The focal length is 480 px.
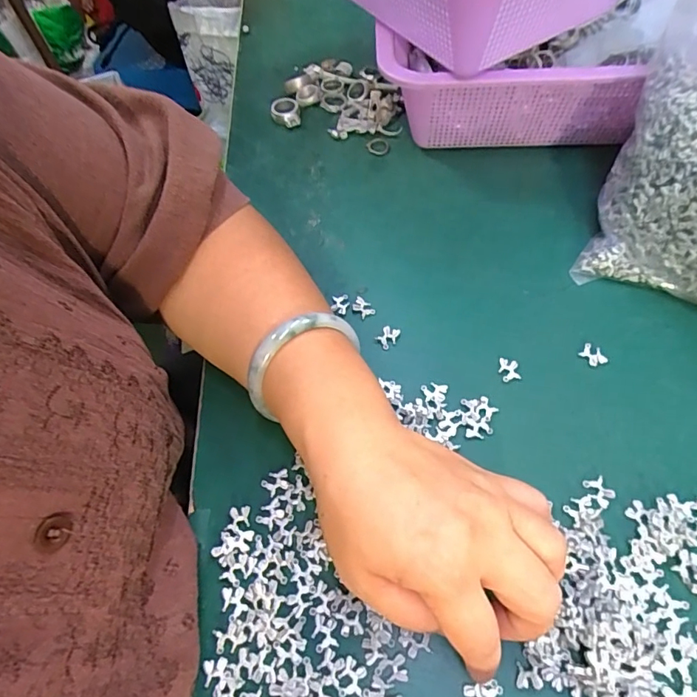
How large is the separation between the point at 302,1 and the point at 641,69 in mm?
399

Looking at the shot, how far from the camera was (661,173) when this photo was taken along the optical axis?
283 mm

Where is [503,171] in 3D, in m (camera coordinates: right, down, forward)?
(0.130, -0.148, 0.400)

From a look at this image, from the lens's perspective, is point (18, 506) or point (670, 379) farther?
point (670, 379)

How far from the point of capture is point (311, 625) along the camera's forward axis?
237mm

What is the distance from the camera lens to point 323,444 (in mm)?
218

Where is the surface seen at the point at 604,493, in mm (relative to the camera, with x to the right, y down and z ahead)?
(140, 79, 260)

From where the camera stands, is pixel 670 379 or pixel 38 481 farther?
pixel 670 379

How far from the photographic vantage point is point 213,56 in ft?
2.37

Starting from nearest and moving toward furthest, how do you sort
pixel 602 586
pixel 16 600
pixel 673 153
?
pixel 16 600 → pixel 602 586 → pixel 673 153

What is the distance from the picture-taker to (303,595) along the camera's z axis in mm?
244

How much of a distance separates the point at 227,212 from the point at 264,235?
0.03 meters

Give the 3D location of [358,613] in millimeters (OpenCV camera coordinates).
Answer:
(5, 132, 238)

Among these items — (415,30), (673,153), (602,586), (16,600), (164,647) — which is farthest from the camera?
(415,30)

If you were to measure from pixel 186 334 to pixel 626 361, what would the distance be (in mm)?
276

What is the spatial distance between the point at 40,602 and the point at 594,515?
25.5cm

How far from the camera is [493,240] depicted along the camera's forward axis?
1.181 feet

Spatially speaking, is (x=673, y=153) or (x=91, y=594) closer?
(x=91, y=594)

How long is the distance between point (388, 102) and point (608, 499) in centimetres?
37.0

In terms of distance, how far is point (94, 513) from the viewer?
0.636ft

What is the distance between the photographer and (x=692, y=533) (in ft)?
0.81

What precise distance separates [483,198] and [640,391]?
19.0cm

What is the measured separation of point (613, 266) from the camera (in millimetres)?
328
